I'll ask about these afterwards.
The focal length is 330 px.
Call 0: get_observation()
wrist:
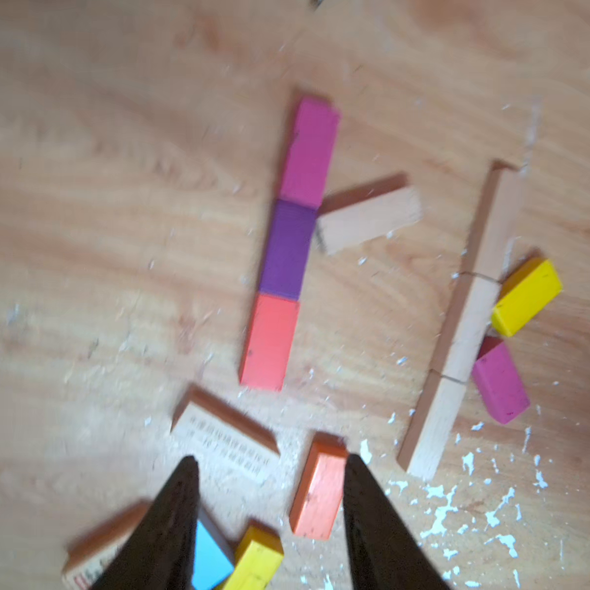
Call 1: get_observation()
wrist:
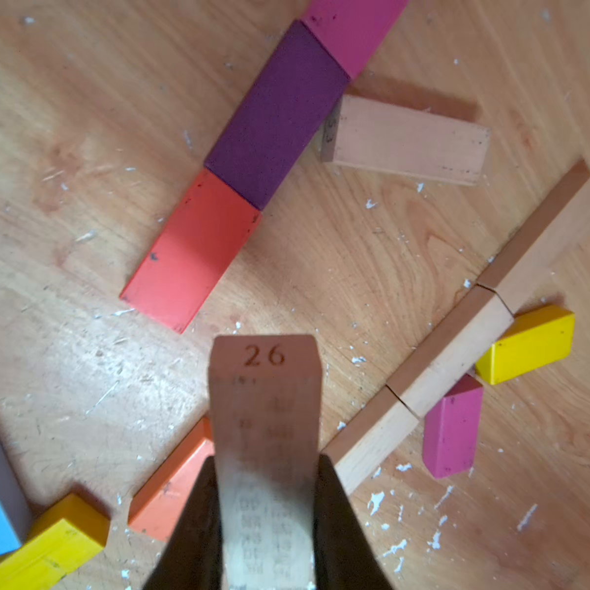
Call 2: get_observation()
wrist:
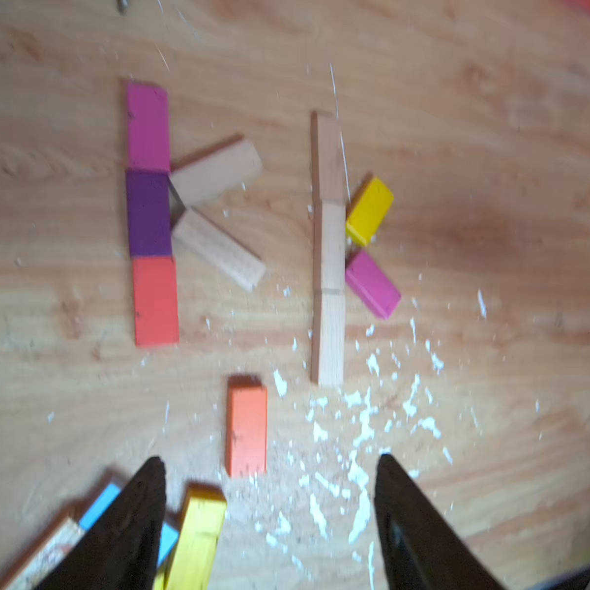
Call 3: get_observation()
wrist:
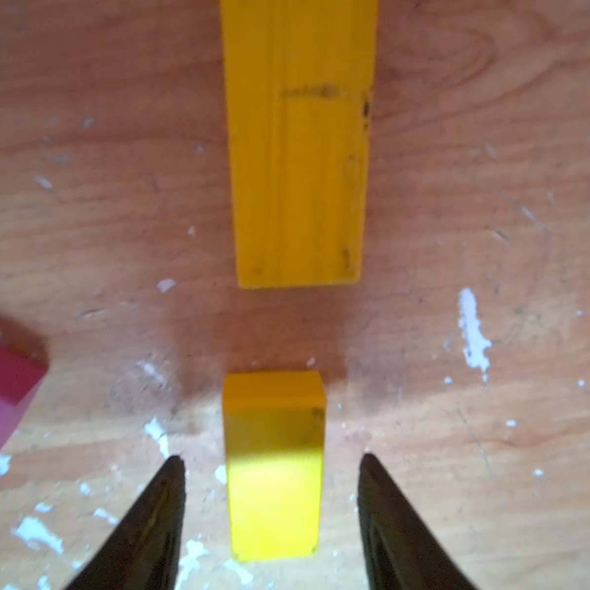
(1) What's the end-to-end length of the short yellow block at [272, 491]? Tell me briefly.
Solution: 5.6 cm or so.
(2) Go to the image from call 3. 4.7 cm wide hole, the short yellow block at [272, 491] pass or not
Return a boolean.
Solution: True
